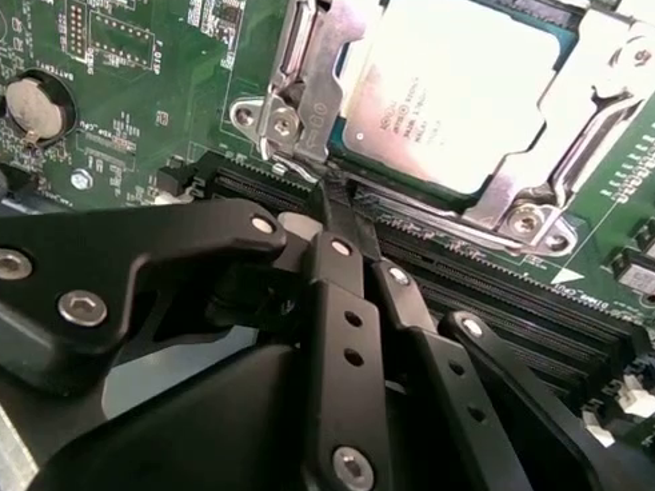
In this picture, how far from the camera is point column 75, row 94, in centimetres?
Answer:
~16.0 centimetres
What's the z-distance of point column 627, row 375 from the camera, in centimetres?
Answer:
~15.6 centimetres
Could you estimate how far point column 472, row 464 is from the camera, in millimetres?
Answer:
~72 millimetres
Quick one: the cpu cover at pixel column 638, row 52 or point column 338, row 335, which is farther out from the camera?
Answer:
The cpu cover at pixel column 638, row 52
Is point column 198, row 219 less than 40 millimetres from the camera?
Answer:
Nope
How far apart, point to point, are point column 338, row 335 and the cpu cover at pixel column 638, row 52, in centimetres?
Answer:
~8.9 centimetres
